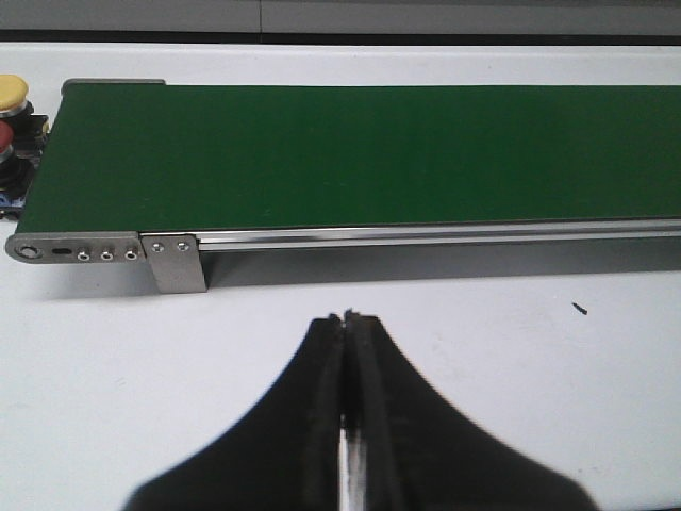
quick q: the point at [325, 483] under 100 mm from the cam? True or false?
true
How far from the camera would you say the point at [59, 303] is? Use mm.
roughly 379 mm
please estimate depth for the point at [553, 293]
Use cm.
roughly 42.0 cm
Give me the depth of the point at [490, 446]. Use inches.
roughly 2.7 in
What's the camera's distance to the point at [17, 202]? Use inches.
roughly 16.0 in
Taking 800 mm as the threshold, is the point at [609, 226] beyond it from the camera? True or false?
false
